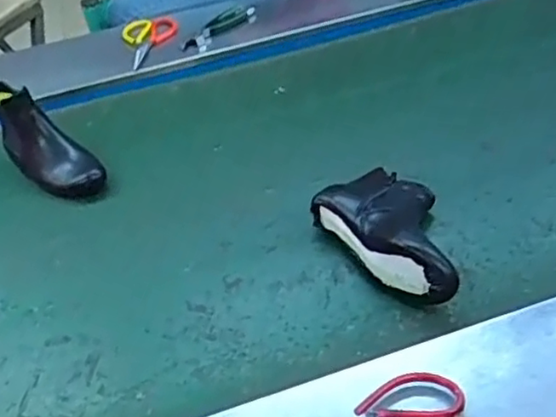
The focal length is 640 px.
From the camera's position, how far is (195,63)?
1.261 m

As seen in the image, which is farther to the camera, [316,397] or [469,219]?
[469,219]

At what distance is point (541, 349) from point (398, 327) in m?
0.157

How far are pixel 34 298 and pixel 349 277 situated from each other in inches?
16.69

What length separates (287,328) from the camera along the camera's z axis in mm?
774

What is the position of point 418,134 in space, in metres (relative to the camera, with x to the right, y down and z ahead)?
(0.292, -0.153, 1.328)

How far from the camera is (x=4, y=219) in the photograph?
102.8cm

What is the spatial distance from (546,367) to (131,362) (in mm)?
468

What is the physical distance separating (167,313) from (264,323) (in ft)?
0.411

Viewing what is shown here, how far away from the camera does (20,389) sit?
773mm

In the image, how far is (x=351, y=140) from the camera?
4.518 ft

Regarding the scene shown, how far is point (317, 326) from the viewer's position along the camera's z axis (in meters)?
0.771

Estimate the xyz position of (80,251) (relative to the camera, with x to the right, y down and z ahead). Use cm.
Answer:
(-28.0, 6.1, 92.6)

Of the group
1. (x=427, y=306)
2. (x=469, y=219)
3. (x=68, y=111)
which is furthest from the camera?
(x=68, y=111)

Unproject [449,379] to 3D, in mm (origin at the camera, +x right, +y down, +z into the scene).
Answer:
(175, 174, 650)

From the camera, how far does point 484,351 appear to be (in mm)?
674

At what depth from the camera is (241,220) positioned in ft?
3.063

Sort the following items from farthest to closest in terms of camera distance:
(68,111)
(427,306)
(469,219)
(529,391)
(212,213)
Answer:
(68,111) → (212,213) → (469,219) → (427,306) → (529,391)

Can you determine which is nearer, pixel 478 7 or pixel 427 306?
pixel 427 306

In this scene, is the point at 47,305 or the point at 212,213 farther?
the point at 212,213

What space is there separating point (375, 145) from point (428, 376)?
0.805 m

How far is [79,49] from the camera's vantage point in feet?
4.682

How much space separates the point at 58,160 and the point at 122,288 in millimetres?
275
